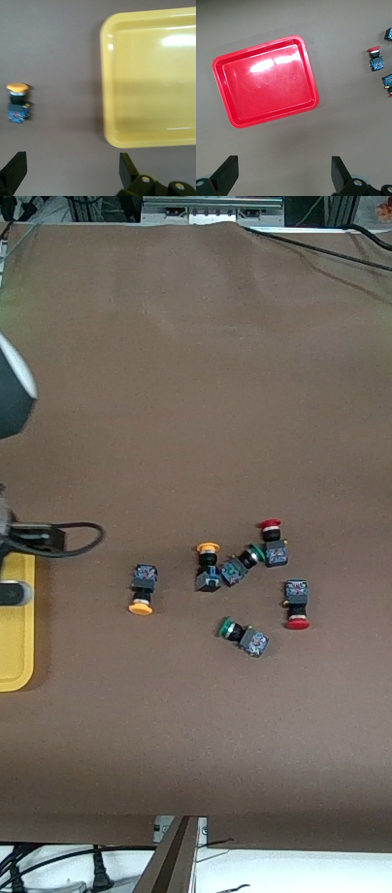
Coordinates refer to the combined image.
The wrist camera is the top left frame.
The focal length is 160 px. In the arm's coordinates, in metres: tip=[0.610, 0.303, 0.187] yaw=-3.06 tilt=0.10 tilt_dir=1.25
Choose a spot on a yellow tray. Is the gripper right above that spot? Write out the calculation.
Yellow tray: at (157, 78)
Going straight down, the gripper lands at: (82, 107)
Error right in the picture: about 0.156 m
Error up in the picture: about 0.064 m
Picture right, in the arm's axes = (cos(yaw), sin(yaw)) = (cos(-3.06), sin(-3.06)) = (-0.997, -0.082)
Picture up, in the arm's axes = (-sin(yaw), cos(yaw)) = (0.082, -0.997)
Move = error right * picture right + error up * picture up = 0.156 * (-0.997, -0.082) + 0.064 * (0.082, -0.997) = (-0.150, -0.077) m
Target = tip + move = (0.610, 0.303) + (-0.150, -0.077) = (0.460, 0.226) m
Distance to move = sqrt((-0.150)^2 + (-0.077)^2) = 0.169 m
Lined up (within 0.02 m)? 0.169 >= 0.02, so no
